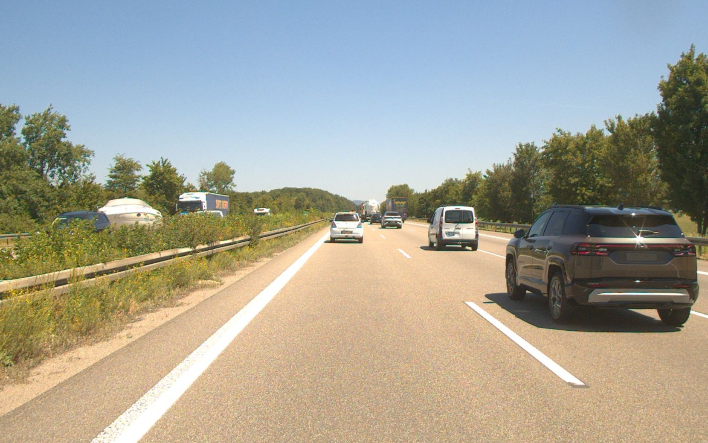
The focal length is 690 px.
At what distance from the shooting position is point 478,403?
18.4ft

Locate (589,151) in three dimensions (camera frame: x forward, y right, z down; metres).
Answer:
(53.91, 18.58, -5.27)

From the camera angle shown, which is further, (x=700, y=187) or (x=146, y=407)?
(x=700, y=187)

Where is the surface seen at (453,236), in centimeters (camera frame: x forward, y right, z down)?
(2770, 401, 58)

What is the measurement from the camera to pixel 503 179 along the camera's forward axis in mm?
77665

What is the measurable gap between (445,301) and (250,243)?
12238 millimetres

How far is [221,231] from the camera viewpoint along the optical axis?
17.8 metres

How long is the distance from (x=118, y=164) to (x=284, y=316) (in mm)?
75127

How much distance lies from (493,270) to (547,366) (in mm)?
11983

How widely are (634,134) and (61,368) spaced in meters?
42.6

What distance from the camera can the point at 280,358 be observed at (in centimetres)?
730

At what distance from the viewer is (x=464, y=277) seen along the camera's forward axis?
16721mm

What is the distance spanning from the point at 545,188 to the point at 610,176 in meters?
19.2

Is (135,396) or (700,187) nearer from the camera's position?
(135,396)

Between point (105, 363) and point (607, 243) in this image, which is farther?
point (607, 243)

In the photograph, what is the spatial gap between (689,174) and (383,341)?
31577 millimetres

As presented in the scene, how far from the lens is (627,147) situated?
44620 millimetres

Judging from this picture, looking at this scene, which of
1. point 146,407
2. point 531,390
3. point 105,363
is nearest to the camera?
point 146,407

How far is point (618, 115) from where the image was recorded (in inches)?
1785

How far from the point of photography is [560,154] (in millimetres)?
54914

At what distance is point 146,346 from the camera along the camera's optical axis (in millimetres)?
7869

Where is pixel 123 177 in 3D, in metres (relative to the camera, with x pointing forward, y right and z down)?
(79.23, -26.29, -4.81)

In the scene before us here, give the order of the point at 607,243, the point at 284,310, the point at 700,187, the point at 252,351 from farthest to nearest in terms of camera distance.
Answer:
the point at 700,187
the point at 284,310
the point at 607,243
the point at 252,351
